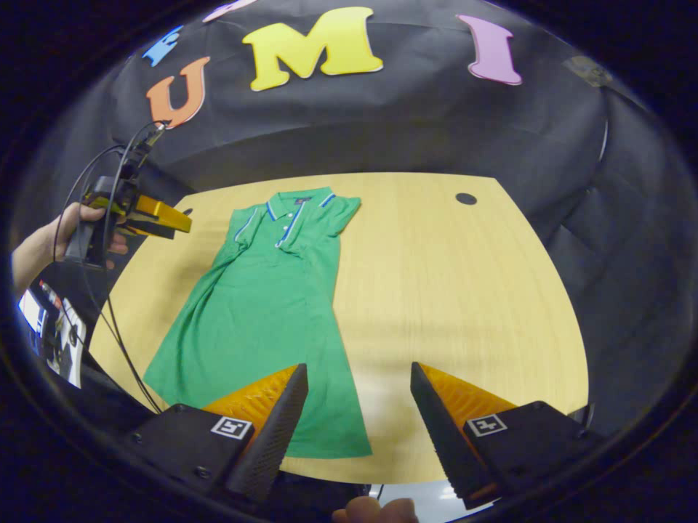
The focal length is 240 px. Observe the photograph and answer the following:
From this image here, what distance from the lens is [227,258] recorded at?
0.415 m

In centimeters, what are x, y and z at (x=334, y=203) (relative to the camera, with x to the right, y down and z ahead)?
(-3.3, -15.1, 52.1)

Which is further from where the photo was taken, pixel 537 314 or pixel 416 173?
pixel 416 173

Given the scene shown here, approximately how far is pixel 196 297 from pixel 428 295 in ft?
1.252

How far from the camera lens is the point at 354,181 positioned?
609mm

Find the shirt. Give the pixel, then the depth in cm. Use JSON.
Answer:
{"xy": [257, 313], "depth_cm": 32.6}

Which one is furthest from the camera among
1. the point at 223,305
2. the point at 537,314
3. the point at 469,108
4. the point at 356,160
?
the point at 356,160

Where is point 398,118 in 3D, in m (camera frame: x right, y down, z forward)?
(0.124, -0.413, 0.477)

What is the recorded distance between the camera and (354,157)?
59.9 cm

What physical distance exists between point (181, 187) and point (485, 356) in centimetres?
109.1

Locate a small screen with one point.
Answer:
[31,310]

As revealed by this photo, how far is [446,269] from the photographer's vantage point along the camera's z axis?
35.3 cm

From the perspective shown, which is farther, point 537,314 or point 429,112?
point 429,112

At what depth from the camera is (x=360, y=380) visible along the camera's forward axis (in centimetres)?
24.5

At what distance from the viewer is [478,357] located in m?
0.240

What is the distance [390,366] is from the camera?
0.254 m

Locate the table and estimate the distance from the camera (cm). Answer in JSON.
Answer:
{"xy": [453, 291], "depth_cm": 32.1}

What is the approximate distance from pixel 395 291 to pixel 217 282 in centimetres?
31.5

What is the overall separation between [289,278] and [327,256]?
3.05 inches

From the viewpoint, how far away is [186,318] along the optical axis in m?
0.311
